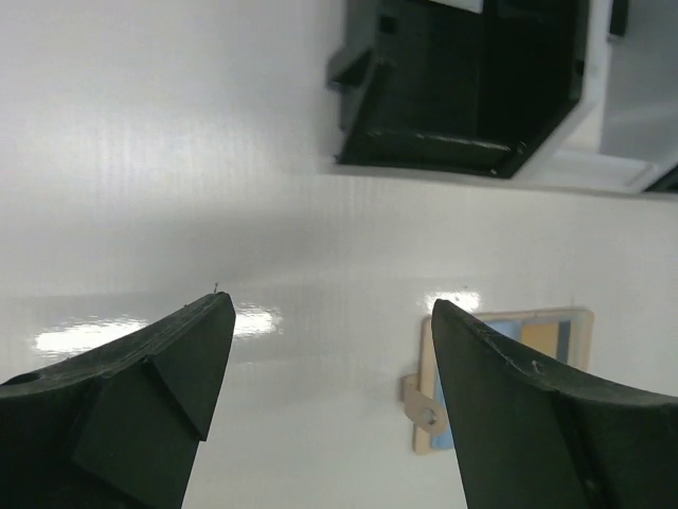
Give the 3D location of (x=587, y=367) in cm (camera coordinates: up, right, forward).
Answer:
(-9.3, 20.9, 35.3)

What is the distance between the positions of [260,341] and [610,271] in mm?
295

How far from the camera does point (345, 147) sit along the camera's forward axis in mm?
218

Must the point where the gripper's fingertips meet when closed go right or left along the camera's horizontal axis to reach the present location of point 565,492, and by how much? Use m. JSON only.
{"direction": "right", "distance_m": 0.039}

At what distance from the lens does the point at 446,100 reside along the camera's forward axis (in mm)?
271

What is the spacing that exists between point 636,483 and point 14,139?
263mm

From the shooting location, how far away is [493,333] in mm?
106

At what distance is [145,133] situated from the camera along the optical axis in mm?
220

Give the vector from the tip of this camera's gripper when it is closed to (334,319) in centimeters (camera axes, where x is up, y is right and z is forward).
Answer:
(-2.3, -0.2, 12.1)

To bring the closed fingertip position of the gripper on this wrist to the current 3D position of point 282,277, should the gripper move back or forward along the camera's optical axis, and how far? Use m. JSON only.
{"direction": "forward", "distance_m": 0.105}

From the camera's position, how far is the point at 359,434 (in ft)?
0.945

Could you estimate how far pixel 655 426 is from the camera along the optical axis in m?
0.044

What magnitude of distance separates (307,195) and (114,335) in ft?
0.443

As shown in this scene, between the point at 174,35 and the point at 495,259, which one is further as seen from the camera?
the point at 495,259

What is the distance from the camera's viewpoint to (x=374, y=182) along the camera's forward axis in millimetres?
266

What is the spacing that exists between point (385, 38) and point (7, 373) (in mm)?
250

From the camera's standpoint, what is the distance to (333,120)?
252 mm

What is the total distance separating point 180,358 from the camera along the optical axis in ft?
0.337

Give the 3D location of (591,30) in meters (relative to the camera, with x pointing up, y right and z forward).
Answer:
(0.118, 0.128, 0.211)

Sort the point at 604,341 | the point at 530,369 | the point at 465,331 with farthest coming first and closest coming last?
the point at 604,341 > the point at 465,331 > the point at 530,369

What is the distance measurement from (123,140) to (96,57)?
0.042 meters

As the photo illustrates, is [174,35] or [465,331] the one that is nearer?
[465,331]

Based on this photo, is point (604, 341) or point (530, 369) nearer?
point (530, 369)

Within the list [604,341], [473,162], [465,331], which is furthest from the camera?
[604,341]

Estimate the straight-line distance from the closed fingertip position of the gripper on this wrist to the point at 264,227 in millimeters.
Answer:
112

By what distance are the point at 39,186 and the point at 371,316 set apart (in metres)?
0.201

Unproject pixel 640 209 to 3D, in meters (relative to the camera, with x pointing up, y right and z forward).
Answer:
(0.042, 0.253, 0.349)
